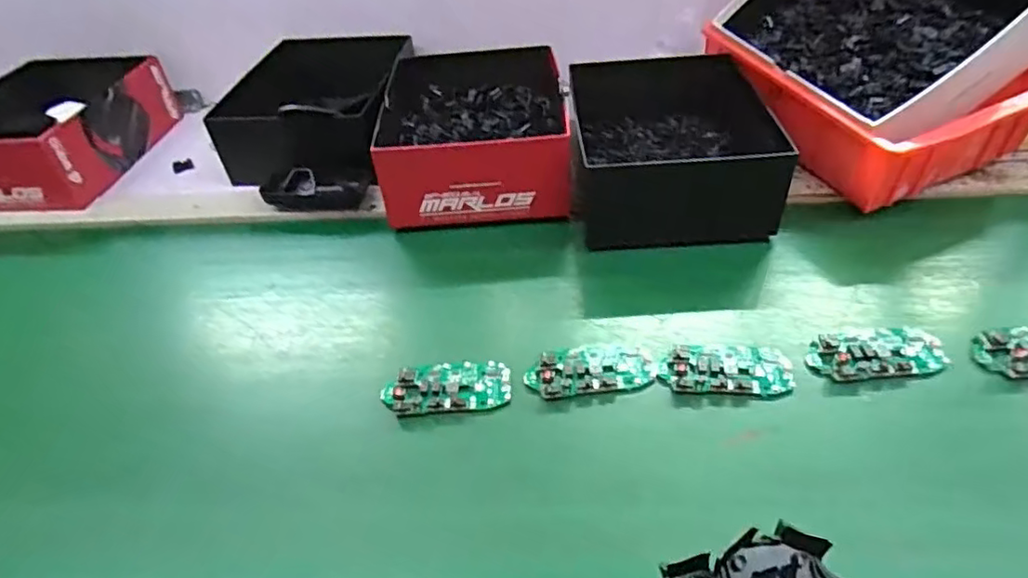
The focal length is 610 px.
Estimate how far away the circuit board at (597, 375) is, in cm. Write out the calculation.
Edge pixels: (522, 379), (656, 363)
Physical size ~ 10.5 cm
Size in pixels = sqrt((656 - 522)**2 + (379 - 363)**2) = 135 px
Distance = focal length * physical size / size in pixels = 610 * 10.5 / 135 = 47.4 cm
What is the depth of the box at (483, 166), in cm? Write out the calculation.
Edge pixels: (370, 146), (570, 145)
Physical size ~ 22.2 cm
Size in pixels = sqrt((570 - 370)**2 + (146 - 145)**2) = 200 px
Distance = focal length * physical size / size in pixels = 610 * 22.2 / 200 = 67.7 cm
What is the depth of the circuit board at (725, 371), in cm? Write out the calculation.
Edge pixels: (658, 366), (793, 374)
Physical size ~ 10.3 cm
Size in pixels = sqrt((793 - 658)**2 + (374 - 366)**2) = 135 px
Distance = focal length * physical size / size in pixels = 610 * 10.3 / 135 = 46.5 cm
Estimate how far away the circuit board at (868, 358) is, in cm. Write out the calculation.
Edge pixels: (803, 360), (943, 349)
Physical size ~ 10.7 cm
Size in pixels = sqrt((943 - 803)**2 + (360 - 349)**2) = 140 px
Distance = focal length * physical size / size in pixels = 610 * 10.7 / 140 = 46.6 cm
